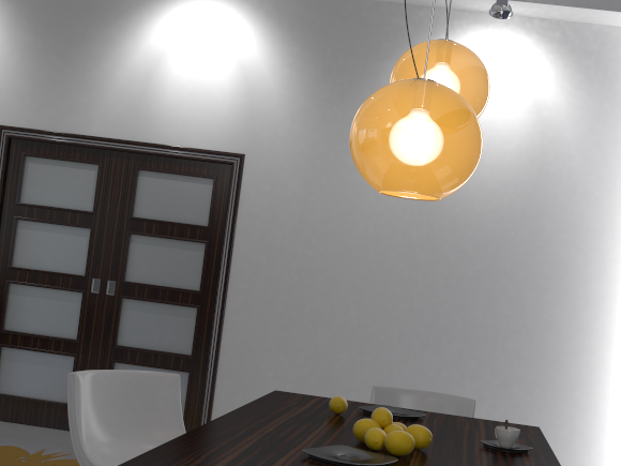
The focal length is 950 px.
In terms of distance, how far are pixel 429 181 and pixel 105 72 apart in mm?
4820

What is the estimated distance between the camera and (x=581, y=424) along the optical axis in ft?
20.1

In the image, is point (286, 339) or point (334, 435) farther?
point (286, 339)

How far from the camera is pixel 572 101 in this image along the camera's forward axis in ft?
20.6

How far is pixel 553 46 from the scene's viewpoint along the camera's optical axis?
20.8 feet

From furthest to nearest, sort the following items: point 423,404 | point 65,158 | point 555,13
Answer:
point 65,158 → point 555,13 → point 423,404

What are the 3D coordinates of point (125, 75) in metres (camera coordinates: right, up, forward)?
(-1.27, 1.08, 6.81)

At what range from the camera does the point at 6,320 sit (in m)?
6.87

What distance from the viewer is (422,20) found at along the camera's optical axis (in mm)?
6492

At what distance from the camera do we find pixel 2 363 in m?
6.85

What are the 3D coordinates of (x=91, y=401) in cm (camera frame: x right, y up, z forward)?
(-85, -66, 375)

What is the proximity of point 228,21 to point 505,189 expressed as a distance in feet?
7.29

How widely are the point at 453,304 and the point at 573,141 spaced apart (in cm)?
135

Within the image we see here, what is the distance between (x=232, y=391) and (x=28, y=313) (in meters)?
1.56

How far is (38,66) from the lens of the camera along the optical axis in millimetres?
6913

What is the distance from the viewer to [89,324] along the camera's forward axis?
675 centimetres

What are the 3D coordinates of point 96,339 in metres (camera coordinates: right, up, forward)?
(-1.48, -0.74, 6.73)

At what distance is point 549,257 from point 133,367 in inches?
117

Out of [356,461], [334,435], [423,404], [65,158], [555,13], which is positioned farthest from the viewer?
[65,158]

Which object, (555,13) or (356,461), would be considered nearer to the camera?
(356,461)

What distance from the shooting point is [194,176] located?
6.69 meters

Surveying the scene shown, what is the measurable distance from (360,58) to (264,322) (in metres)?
1.91

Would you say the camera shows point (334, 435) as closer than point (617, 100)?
Yes
